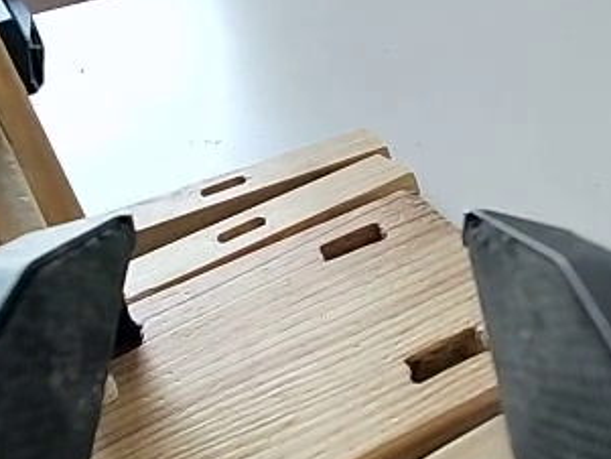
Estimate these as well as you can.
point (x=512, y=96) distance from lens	443 mm.
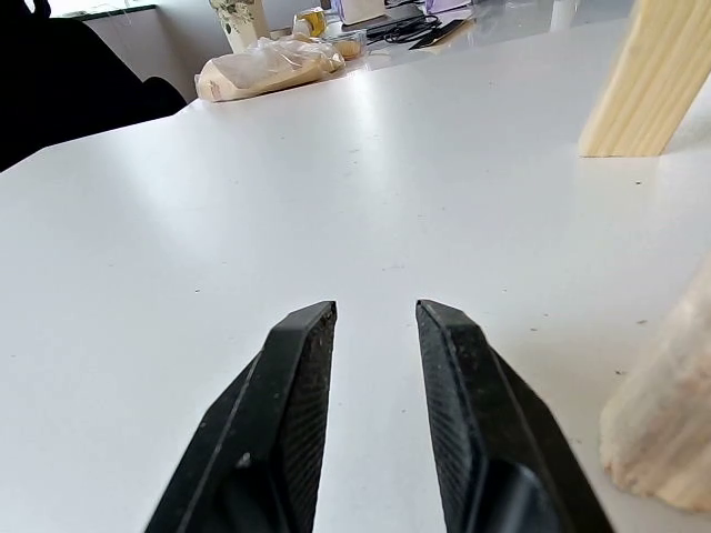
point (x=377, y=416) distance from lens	103 mm.
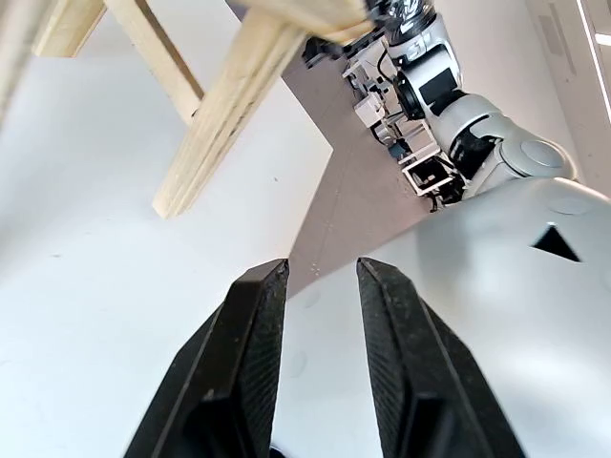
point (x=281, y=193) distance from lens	497 mm.
